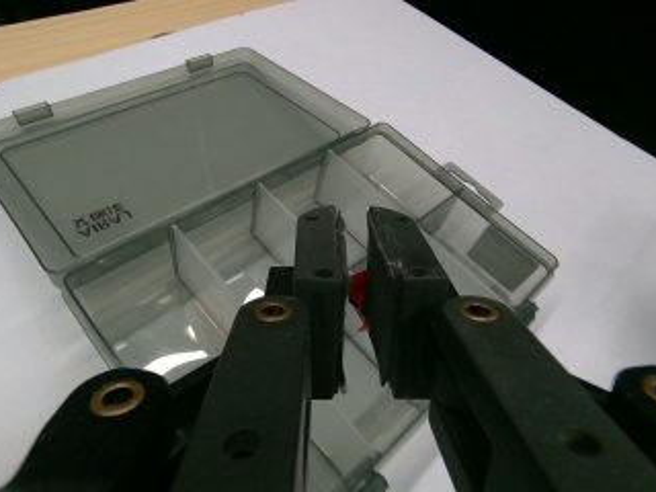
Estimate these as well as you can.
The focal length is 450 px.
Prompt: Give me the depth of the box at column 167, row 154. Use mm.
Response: 266 mm

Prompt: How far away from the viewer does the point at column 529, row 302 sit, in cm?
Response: 22 cm

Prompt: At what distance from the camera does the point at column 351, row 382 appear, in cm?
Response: 21 cm

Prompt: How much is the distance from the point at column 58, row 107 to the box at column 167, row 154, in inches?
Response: 3 in

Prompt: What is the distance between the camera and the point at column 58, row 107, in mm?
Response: 268 mm

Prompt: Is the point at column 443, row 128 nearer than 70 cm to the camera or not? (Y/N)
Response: Y

